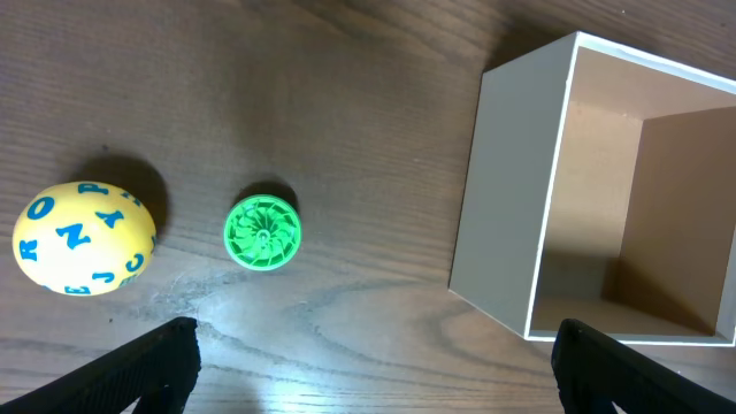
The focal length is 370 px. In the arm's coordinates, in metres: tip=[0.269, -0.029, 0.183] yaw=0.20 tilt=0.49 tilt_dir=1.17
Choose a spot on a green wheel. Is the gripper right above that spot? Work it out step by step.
Green wheel: at (263, 234)
Spot straight below the gripper: (297, 241)
Offset right in the picture ≈ -0.022 m
Offset up in the picture ≈ 0.007 m
Picture right, in the arm's axes = (cos(yaw), sin(yaw)) = (cos(0.20), sin(0.20)) = (0.980, 0.199)
Picture up, in the arm's axes = (-sin(yaw), cos(yaw)) = (-0.199, 0.980)
Move = offset right · picture right + offset up · picture up = -0.022 · (0.980, 0.199) + 0.007 · (-0.199, 0.980) = (-0.023, 0.002) m
Goal = tip + move = (0.269, -0.029) + (-0.023, 0.002) = (0.246, -0.027) m
Distance to move = √((-0.023)² + 0.002²) = 0.023 m
Lined up (within 0.02 m)? 0.023 ≥ 0.02, so no
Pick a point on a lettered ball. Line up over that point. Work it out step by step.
Lettered ball: at (84, 239)
Spot straight below the gripper: (297, 241)
Offset right in the picture ≈ -0.112 m
Offset up in the picture ≈ 0.010 m
Picture right, in the arm's axes = (cos(yaw), sin(yaw)) = (cos(0.20), sin(0.20)) = (0.980, 0.199)
Picture up, in the arm's axes = (-sin(yaw), cos(yaw)) = (-0.199, 0.980)
Move = offset right · picture right + offset up · picture up = -0.112 · (0.980, 0.199) + 0.010 · (-0.199, 0.980) = (-0.112, -0.012) m
Goal = tip + move = (0.269, -0.029) + (-0.112, -0.012) = (0.157, -0.041) m
Distance to move = √((-0.112)² + (-0.012)²) = 0.113 m
Lined up before moving (within 0.02 m)? 0.113 ≥ 0.02, so no
